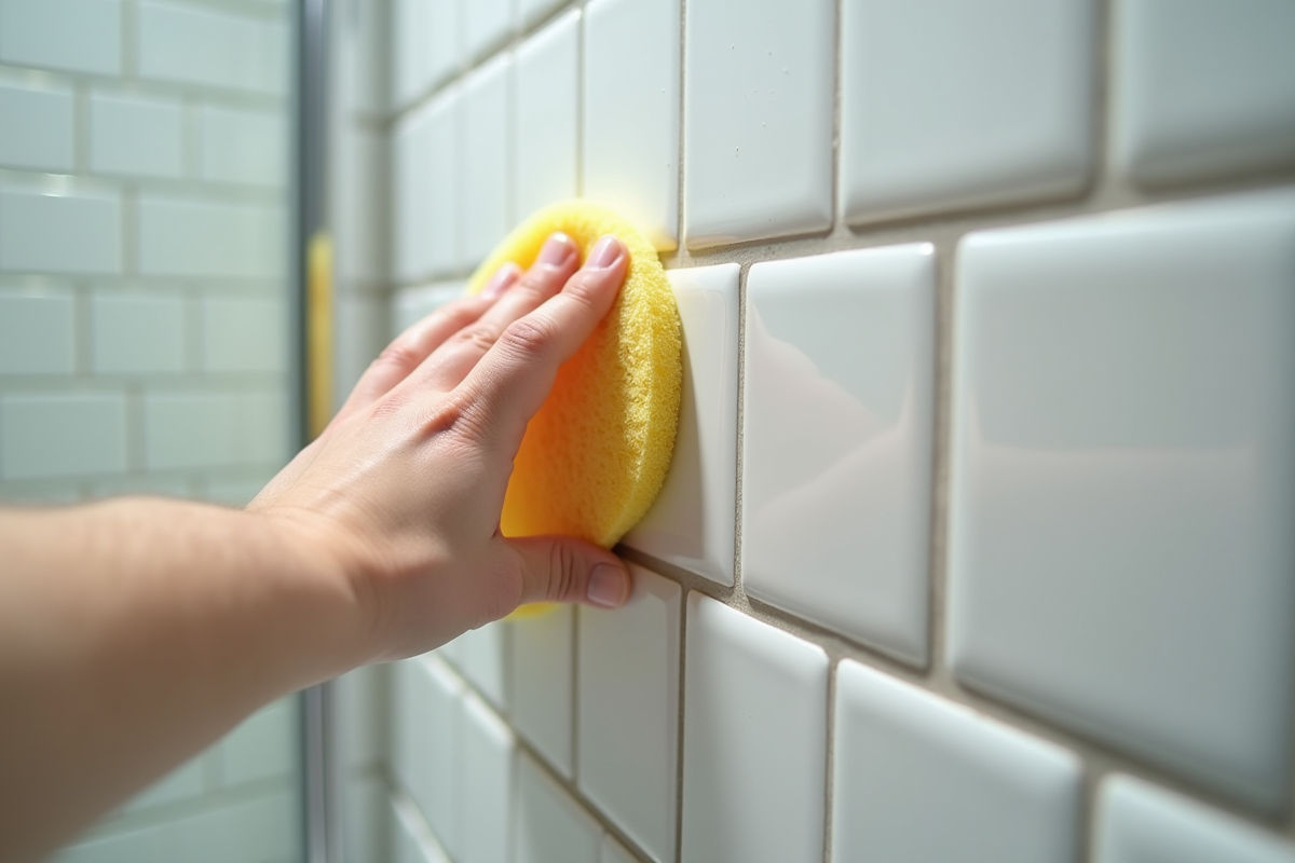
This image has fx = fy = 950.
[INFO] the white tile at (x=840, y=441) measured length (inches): 4.1
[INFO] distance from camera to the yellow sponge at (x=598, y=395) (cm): 33.2
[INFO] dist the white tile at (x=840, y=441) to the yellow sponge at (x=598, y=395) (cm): 9.8
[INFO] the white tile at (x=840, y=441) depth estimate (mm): 266
